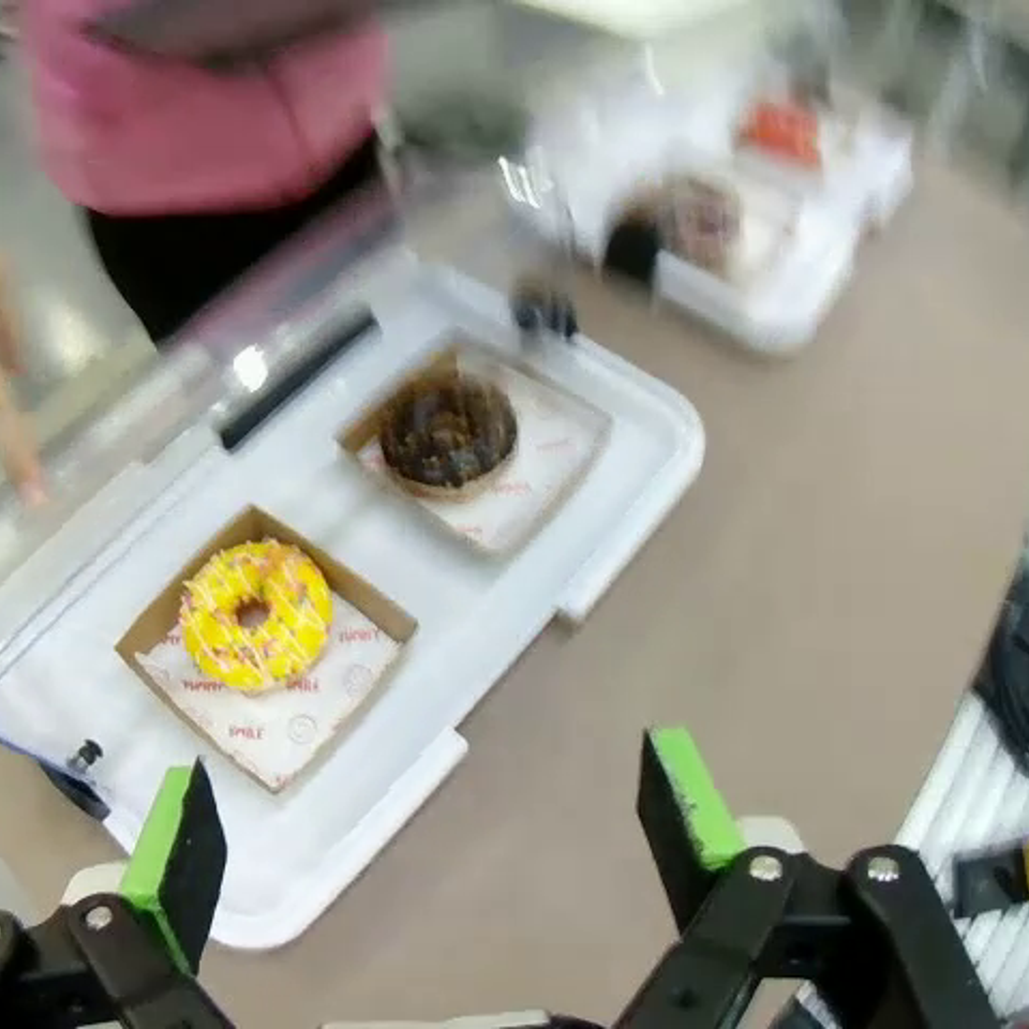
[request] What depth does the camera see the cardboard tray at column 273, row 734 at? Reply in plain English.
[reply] About 0.45 metres from the camera.
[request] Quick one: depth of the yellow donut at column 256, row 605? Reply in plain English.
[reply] 0.48 metres, roughly.
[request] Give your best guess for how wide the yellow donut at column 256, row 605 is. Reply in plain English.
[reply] I'd estimate 0.09 metres.
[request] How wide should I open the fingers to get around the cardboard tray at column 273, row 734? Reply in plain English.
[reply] About 0.14 metres.
